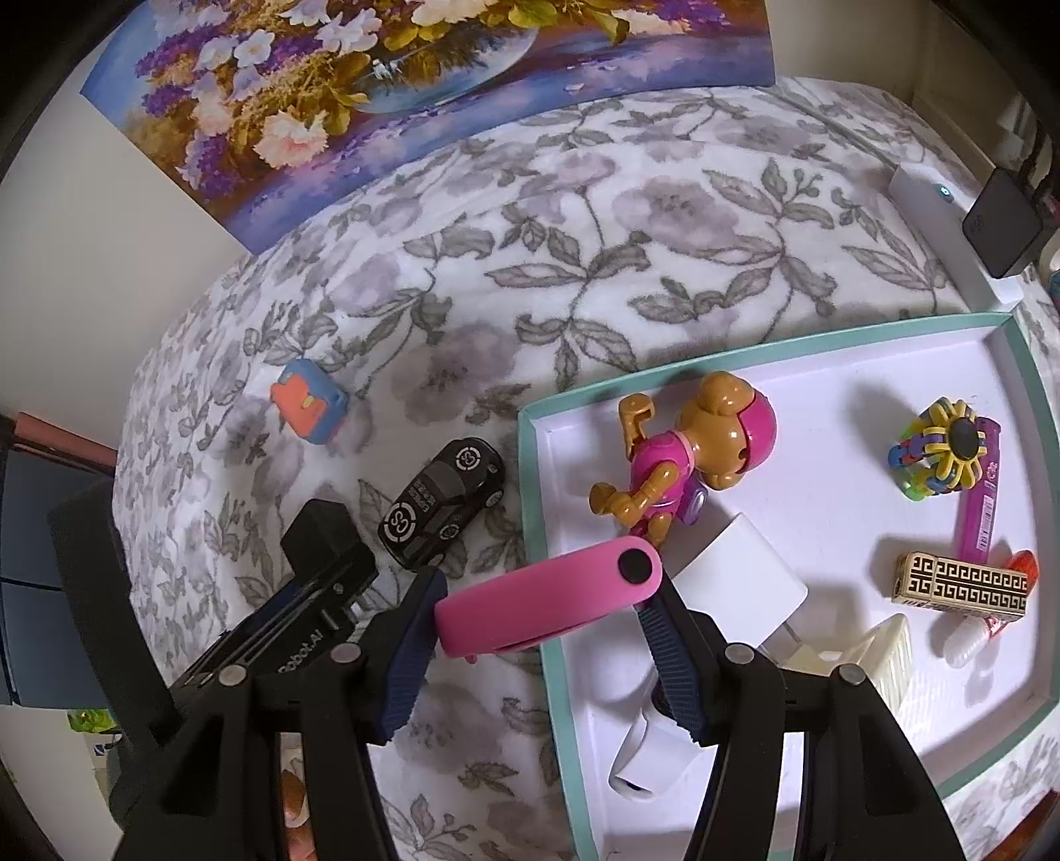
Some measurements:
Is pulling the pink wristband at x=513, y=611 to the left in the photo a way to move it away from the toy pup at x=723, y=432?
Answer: yes
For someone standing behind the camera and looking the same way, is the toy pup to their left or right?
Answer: right
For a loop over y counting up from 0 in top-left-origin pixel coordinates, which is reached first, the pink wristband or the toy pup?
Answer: the toy pup
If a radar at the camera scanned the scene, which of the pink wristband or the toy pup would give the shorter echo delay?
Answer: the pink wristband
